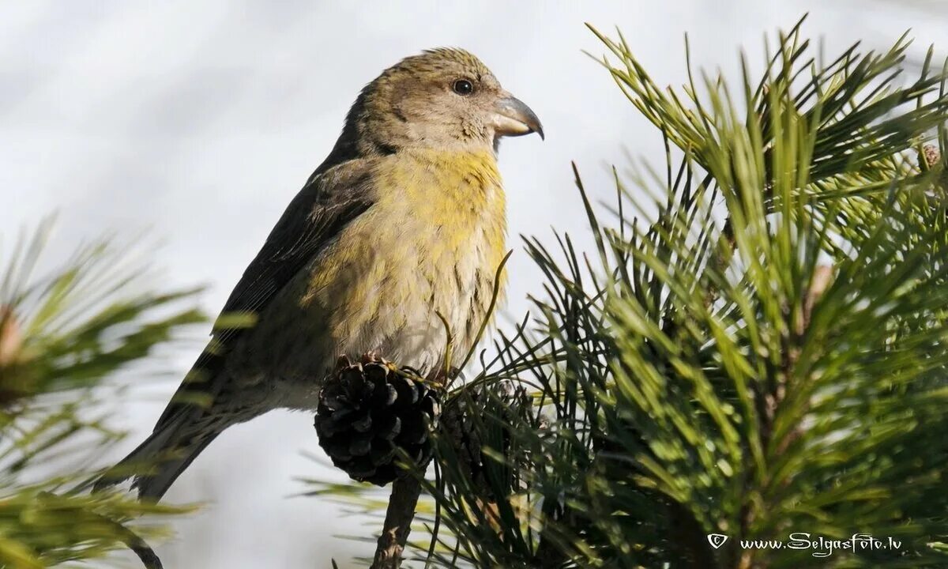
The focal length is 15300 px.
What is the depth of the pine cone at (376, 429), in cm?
384.2
